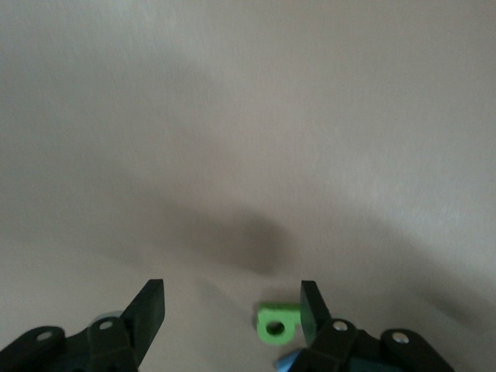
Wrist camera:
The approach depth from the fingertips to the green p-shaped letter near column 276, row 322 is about 2.4 cm.
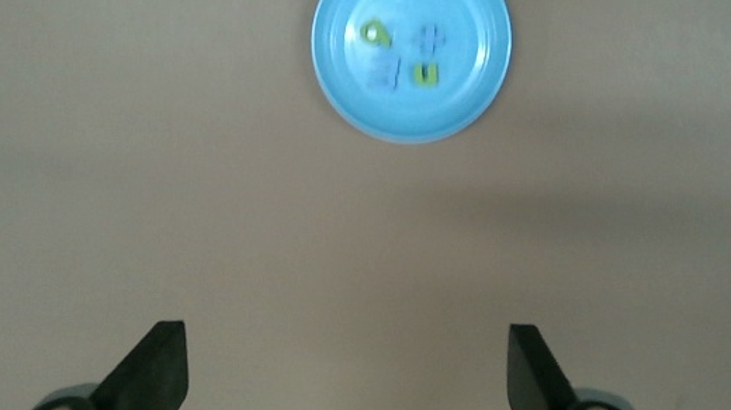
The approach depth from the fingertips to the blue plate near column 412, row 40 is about 41.0 cm.
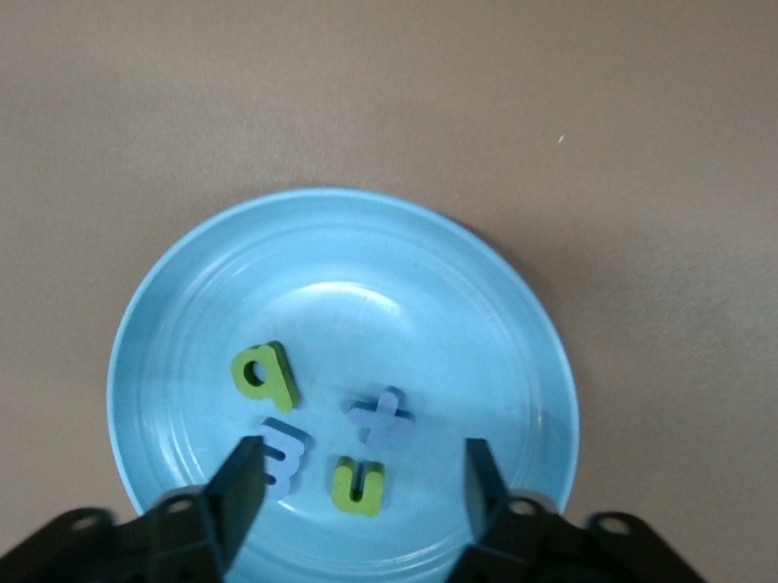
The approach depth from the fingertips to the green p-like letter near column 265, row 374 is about 5.1 cm.
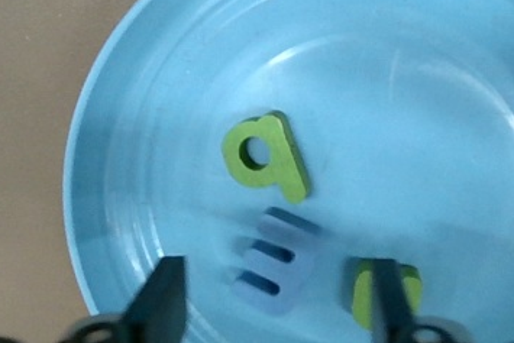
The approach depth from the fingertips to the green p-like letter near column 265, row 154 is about 3.4 cm.
